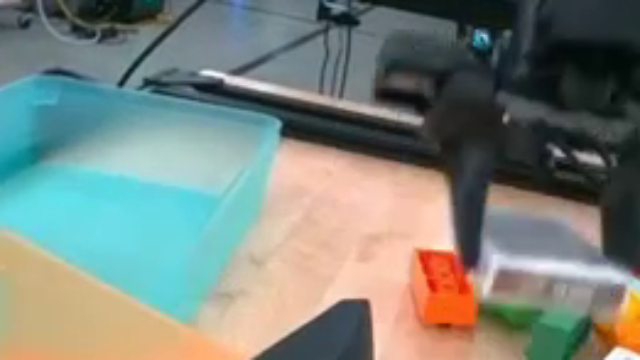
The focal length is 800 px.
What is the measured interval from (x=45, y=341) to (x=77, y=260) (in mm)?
141

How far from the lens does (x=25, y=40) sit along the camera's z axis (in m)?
4.056

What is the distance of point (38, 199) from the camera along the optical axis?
1.909 feet

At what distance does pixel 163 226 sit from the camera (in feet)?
1.862

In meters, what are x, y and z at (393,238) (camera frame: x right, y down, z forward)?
(0.057, 0.044, 0.596)

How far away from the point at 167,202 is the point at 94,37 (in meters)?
3.857

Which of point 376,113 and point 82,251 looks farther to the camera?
point 376,113

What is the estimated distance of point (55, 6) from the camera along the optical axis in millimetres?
4324

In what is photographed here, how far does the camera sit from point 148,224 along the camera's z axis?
569 mm

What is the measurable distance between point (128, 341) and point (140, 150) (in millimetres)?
314

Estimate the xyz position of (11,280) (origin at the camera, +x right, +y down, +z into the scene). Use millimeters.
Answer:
(-133, 44, 379)

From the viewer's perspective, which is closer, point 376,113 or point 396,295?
point 396,295

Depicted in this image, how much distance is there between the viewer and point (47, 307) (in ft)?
1.208

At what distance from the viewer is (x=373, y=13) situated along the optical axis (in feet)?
3.940

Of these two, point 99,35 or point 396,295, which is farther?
point 99,35

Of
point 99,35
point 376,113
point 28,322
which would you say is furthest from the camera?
point 99,35

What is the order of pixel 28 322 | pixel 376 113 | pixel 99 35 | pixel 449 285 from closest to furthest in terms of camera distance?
pixel 28 322 < pixel 449 285 < pixel 376 113 < pixel 99 35

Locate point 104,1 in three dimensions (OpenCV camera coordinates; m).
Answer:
(-1.118, -0.955, 4.497)

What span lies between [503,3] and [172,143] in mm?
611

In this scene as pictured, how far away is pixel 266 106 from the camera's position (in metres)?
0.836

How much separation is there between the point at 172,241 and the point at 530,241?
0.270m

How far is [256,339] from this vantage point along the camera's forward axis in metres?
0.449

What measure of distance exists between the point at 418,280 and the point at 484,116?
0.578 ft
